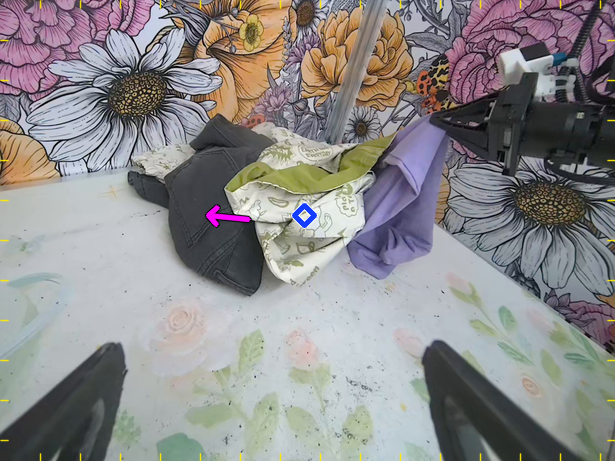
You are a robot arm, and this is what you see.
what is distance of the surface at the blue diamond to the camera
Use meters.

0.392

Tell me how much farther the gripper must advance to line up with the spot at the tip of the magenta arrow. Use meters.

0.298

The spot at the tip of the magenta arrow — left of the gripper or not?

yes

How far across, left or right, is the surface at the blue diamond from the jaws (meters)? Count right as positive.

0.040

